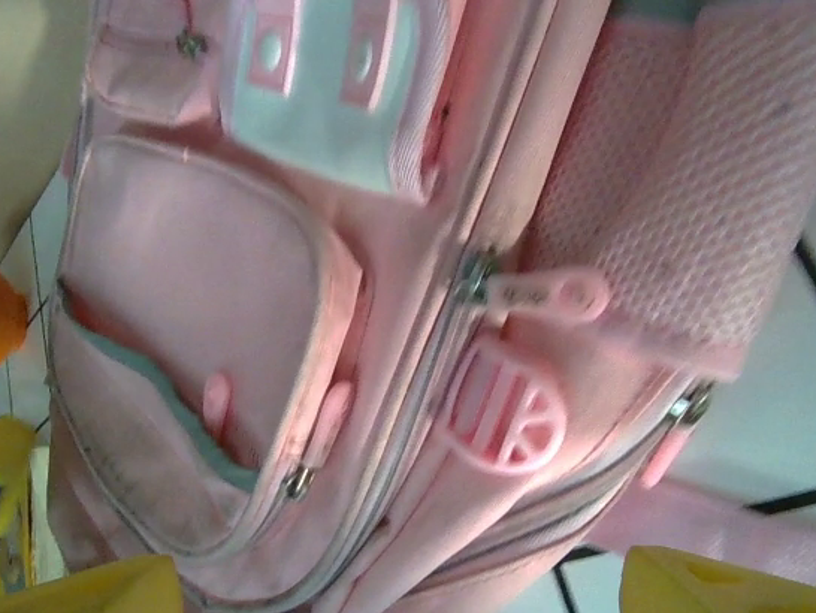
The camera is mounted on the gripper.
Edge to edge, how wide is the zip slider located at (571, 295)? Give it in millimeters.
12 millimeters
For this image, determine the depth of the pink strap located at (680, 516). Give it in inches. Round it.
7 inches
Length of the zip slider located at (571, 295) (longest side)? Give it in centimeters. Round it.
3 centimeters
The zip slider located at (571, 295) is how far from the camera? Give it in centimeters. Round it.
15 centimeters
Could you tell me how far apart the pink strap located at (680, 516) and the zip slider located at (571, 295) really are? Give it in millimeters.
74 millimeters
